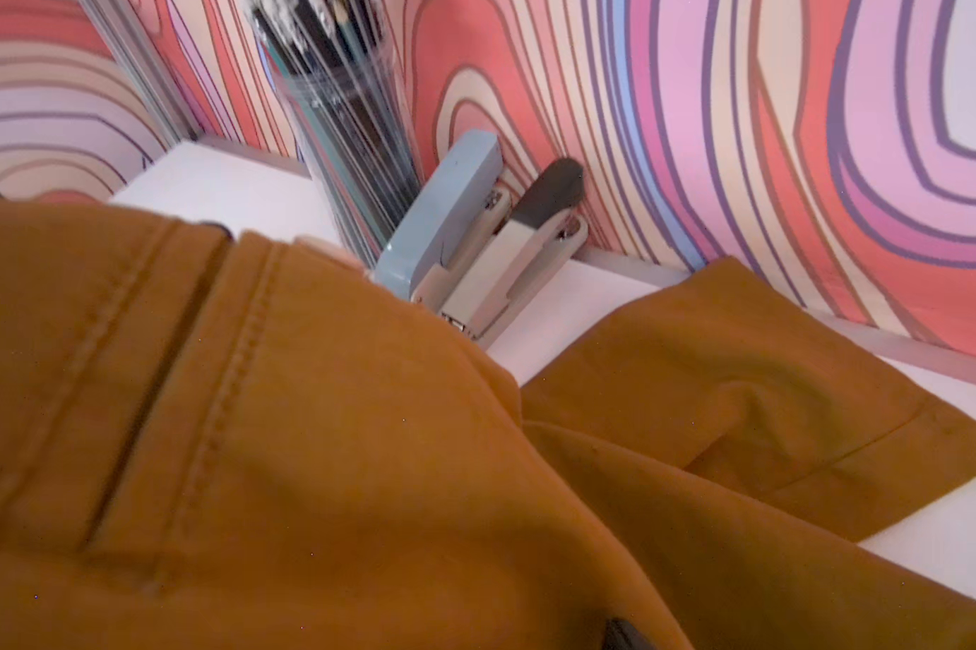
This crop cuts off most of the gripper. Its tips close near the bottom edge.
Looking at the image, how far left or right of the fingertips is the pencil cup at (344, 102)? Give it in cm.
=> 6.9 centimeters left.
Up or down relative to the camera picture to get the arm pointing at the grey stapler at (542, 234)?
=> Up in the wrist-cam view.
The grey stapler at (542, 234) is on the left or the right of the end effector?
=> Right.
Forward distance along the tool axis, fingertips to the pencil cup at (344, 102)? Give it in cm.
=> About 28.7 centimeters.
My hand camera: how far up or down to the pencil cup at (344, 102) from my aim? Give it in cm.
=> Move 9.9 centimeters up.
